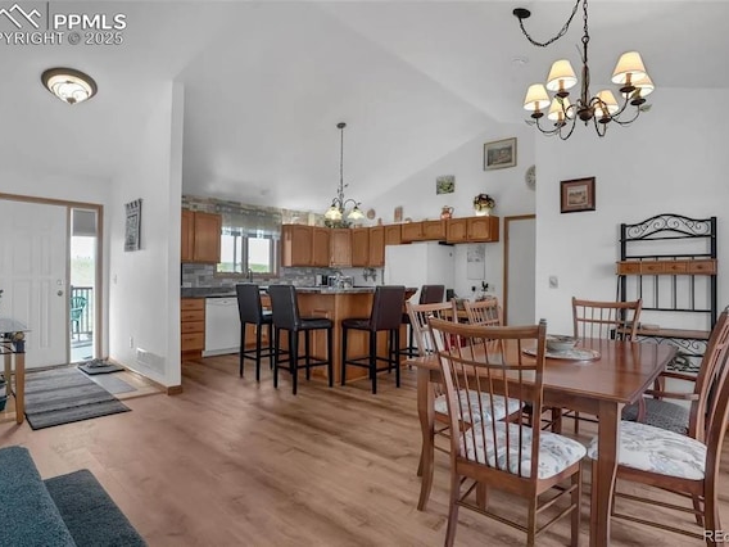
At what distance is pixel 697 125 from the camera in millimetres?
3240

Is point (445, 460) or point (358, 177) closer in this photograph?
point (445, 460)

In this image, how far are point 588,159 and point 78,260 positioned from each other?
235 inches

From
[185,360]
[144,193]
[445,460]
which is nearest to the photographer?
[445,460]

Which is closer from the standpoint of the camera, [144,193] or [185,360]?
[144,193]

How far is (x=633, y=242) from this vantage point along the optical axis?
3.54 m

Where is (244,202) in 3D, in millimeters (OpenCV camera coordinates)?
(-1971, -1175, 6988)

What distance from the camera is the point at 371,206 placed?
7550 millimetres

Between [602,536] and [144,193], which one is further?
[144,193]

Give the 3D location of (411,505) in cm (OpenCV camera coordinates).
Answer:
(23, 114, 206)

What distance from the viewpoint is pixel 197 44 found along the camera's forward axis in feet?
11.9

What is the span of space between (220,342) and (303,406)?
2.91m

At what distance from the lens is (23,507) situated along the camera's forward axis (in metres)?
0.98

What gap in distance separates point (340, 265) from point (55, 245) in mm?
4113

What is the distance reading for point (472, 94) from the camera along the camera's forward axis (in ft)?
14.7

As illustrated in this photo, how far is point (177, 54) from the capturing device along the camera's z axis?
3.68 meters

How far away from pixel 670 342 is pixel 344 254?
5216 millimetres

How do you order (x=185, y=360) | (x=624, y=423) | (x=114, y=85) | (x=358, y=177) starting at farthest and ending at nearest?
(x=358, y=177) > (x=185, y=360) > (x=114, y=85) > (x=624, y=423)

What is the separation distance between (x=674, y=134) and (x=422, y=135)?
3230 mm

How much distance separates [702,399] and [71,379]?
5337 millimetres

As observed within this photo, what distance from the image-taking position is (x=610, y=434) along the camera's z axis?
145cm

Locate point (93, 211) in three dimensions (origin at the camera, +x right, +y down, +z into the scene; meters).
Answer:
(-3.46, -0.80, 5.47)

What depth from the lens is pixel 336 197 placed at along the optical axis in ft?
24.1
